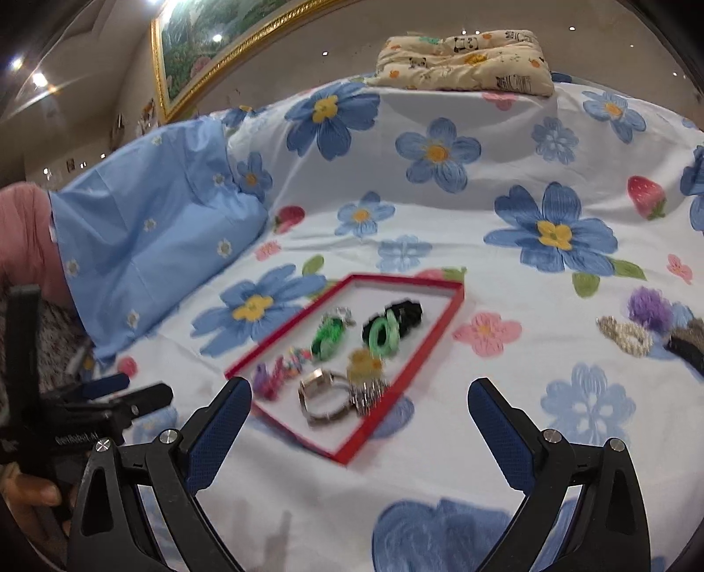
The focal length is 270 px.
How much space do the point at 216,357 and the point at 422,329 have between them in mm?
315

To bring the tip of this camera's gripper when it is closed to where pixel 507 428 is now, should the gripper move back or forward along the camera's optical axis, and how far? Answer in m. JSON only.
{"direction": "back", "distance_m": 0.056}

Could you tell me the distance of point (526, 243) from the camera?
42.2 centimetres

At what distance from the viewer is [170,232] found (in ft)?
2.088

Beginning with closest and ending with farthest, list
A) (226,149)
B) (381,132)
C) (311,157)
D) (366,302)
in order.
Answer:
1. (366,302)
2. (381,132)
3. (311,157)
4. (226,149)

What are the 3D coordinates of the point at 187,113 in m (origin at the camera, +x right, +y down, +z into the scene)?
(-0.958, -1.060, 1.015)

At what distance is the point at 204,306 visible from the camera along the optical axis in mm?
548

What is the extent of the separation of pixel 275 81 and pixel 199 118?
0.355 meters

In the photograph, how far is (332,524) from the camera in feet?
0.461

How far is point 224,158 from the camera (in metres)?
0.758

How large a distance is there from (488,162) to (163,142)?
99.7cm

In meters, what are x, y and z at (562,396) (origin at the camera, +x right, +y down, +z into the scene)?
(0.195, 0.090, 0.192)

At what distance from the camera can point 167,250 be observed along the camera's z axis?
579 mm

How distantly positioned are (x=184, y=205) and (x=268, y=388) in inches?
29.26

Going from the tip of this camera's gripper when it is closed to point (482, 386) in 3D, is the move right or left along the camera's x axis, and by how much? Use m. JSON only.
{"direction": "right", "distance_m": 0.049}

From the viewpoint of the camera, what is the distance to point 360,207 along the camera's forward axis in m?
0.621

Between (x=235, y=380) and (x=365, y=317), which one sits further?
(x=365, y=317)

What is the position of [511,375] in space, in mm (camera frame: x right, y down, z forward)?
(157, 75, 237)

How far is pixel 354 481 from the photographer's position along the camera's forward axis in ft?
0.528

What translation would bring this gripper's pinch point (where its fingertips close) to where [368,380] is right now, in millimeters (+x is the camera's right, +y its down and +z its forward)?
(10, 48, 153)

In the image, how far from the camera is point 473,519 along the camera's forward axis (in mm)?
114

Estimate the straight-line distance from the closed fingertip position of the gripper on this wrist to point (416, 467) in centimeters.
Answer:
12.1

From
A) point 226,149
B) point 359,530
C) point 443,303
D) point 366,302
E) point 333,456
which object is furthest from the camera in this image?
point 226,149

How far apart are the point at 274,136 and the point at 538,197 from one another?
685 millimetres

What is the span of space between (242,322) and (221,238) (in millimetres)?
328

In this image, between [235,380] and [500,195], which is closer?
[235,380]

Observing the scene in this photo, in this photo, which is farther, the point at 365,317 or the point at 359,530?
the point at 365,317
